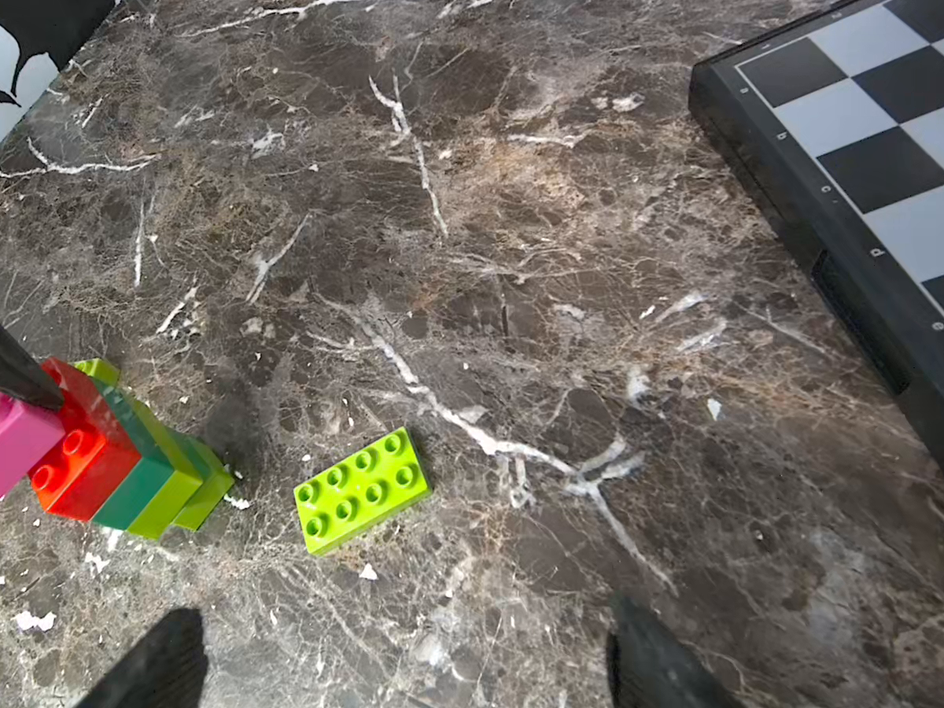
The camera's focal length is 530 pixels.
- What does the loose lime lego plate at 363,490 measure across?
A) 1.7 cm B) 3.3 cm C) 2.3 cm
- B) 3.3 cm
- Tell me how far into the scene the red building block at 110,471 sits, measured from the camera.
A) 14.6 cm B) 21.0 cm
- B) 21.0 cm
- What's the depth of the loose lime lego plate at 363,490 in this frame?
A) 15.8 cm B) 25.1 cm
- B) 25.1 cm
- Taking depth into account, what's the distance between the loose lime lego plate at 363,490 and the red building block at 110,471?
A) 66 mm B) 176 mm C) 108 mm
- C) 108 mm
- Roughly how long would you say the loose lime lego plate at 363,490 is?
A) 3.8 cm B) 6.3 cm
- B) 6.3 cm
